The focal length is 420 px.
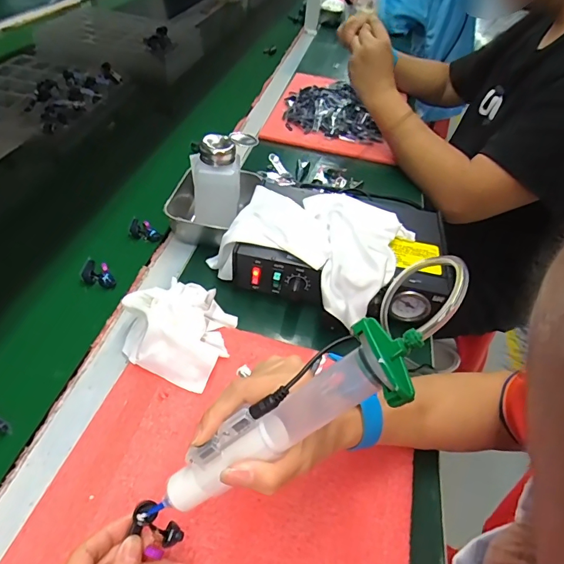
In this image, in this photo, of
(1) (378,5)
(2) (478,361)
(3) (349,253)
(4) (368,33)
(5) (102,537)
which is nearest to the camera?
(5) (102,537)

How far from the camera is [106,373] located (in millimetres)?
399

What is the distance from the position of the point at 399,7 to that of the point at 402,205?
97.0 cm

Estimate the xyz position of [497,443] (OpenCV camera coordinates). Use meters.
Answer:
(0.196, 0.147, 0.376)

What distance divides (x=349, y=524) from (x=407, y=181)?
549 mm

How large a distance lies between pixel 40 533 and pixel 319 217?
1.262ft

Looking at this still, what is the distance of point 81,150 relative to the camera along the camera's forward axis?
0.72 meters

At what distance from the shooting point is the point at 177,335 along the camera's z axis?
0.38 m

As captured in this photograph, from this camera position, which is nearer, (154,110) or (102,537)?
(102,537)

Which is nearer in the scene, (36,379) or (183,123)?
(36,379)

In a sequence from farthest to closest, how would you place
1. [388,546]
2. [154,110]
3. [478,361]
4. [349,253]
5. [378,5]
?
[378,5], [478,361], [154,110], [349,253], [388,546]

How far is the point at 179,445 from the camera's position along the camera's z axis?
34.8 cm

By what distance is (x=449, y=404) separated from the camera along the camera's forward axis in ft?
1.12

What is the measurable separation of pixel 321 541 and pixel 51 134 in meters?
0.68

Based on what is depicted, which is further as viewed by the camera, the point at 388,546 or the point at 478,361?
the point at 478,361

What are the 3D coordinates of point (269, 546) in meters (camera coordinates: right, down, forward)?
(-0.009, 0.191, 0.303)

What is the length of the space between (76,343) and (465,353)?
90.5 cm

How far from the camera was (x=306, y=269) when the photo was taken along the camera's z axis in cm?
44.8

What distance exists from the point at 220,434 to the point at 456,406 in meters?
0.20

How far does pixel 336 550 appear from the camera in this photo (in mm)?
305

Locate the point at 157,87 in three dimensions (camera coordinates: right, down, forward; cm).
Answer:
(-26.7, -41.8, 92.3)

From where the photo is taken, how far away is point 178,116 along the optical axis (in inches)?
39.06

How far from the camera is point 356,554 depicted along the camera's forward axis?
30.4 cm
